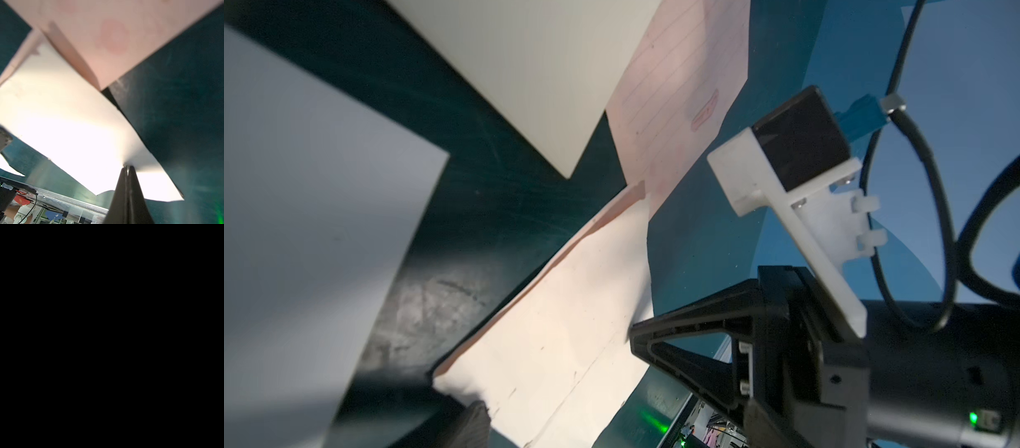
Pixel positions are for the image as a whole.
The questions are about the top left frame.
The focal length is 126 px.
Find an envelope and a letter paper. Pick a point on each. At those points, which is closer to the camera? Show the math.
Envelope: pixel (112, 38), depth ≈ 3.9 cm
Letter paper: pixel (72, 136), depth ≈ 8.5 cm
Depths: 3.9 < 8.5
Closer to the camera: envelope
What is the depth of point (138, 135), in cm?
6.7
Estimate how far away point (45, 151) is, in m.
0.118
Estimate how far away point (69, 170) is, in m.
0.143
